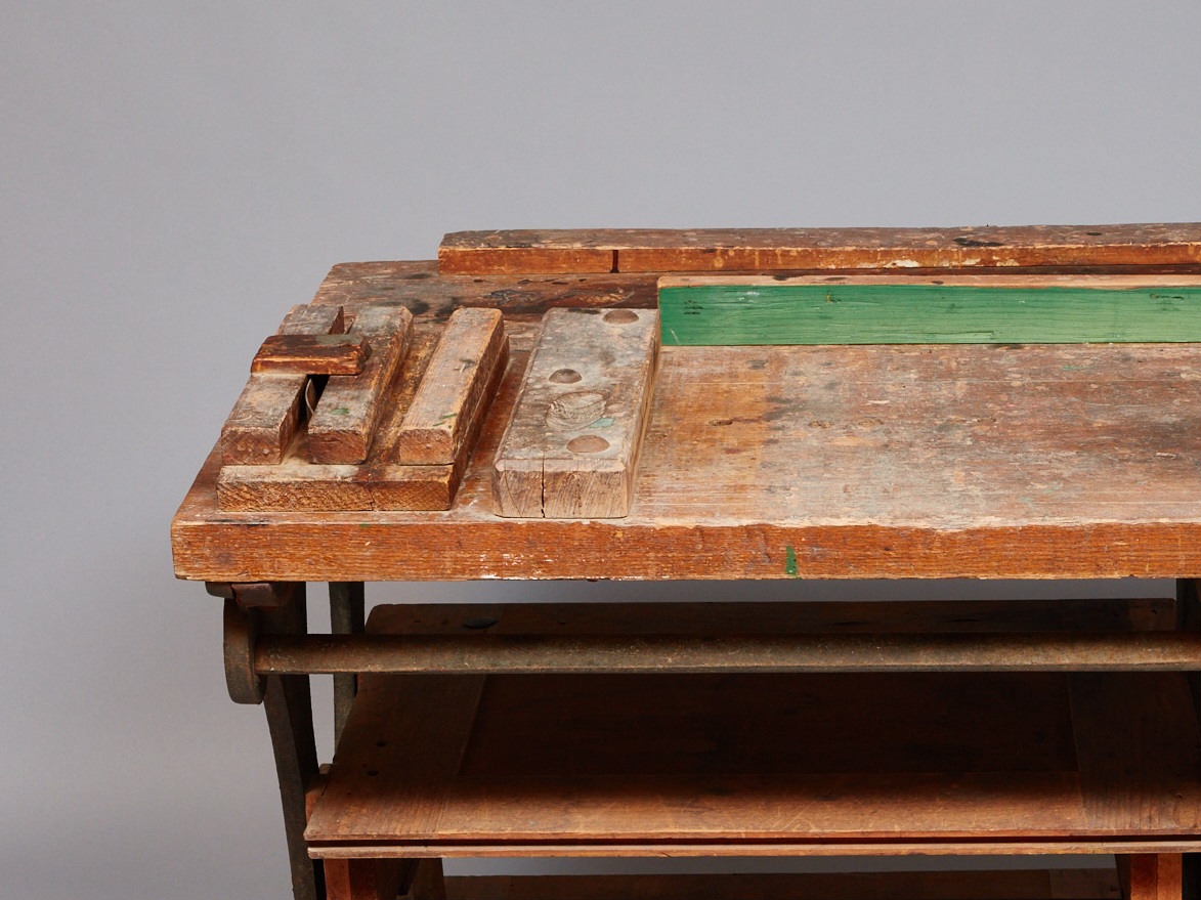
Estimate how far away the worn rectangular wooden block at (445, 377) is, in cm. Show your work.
Opposite edges: (489, 307), (422, 465)
Physical size ≈ 20.5 cm
Size in the image = √((489 - 422)² + (465 - 307)²) = 172 px
Focal length ≈ 2840 px
Distance from the camera = focal length × physical size / size in the image = 2840 × 20.5 / 172 = 338.5 cm
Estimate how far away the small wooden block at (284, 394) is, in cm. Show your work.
Opposite edges: (342, 318), (223, 457)
Physical size ≈ 21.2 cm
Size in the image = √((342 - 223)² + (457 - 318)²) = 183 px
Distance from the camera = focal length × physical size / size in the image = 2840 × 21.2 / 183 = 329.0 cm
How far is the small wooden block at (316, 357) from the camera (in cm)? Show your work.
Opposite edges: (256, 353), (366, 356)
Physical size ≈ 13.3 cm
Size in the image = √((366 - 256)² + (356 - 353)²) = 110 px
Distance from the camera = focal length × physical size / size in the image = 2840 × 13.3 / 110 = 343.4 cm
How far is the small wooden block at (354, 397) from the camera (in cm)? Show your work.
Opposite edges: (394, 305), (329, 464)
Physical size ≈ 20.2 cm
Size in the image = √((394 - 329)² + (464 - 305)²) = 172 px
Distance from the camera = focal length × physical size / size in the image = 2840 × 20.2 / 172 = 333.5 cm
